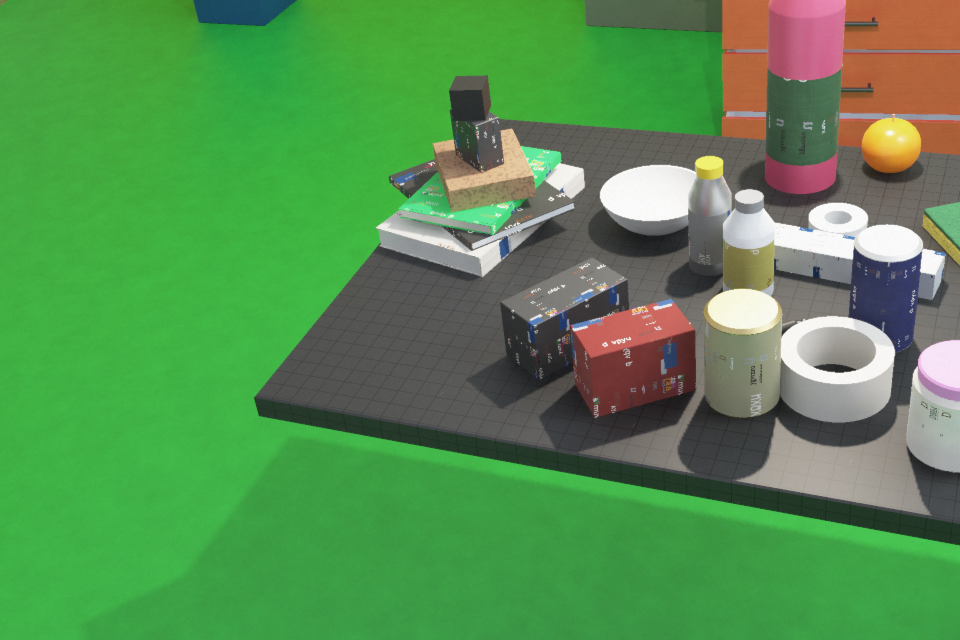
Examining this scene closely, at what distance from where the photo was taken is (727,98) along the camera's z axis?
3105 millimetres

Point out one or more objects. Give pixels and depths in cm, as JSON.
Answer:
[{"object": "box", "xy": [554, 314], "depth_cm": 130.4}]

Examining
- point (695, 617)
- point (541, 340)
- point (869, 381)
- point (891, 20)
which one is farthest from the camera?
point (891, 20)

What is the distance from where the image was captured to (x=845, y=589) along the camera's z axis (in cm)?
207.5

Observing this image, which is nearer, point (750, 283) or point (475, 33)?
point (750, 283)

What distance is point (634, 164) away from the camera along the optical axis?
168.9 cm

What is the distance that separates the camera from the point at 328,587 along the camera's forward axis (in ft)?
7.243

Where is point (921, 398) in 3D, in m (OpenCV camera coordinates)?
(0.395, 0.070, 1.129)

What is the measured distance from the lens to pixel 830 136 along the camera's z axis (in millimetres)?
1543

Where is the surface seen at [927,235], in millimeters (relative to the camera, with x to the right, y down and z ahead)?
(523, -99, 1473)

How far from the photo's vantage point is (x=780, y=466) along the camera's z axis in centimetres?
118.5

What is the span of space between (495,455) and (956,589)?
1124mm

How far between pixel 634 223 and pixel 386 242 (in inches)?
12.31

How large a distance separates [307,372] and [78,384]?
5.137 ft

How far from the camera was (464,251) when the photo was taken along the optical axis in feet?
4.942

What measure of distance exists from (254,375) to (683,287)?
4.910 feet

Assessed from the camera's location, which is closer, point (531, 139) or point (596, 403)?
point (596, 403)

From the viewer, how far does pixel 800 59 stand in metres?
1.478
